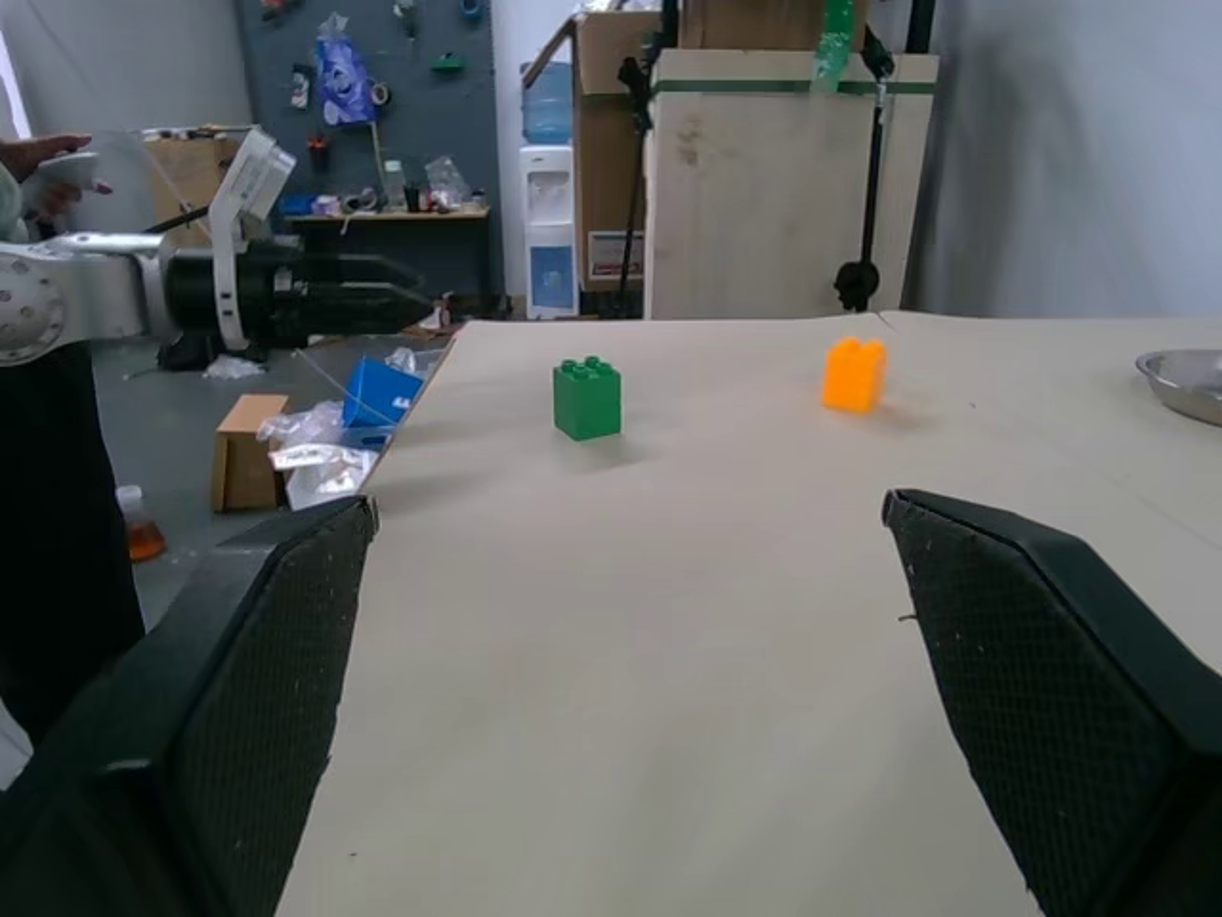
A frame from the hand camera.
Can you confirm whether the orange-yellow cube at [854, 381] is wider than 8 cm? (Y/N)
N
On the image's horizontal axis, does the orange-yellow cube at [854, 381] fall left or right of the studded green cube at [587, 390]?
right
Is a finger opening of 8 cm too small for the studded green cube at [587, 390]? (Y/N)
N
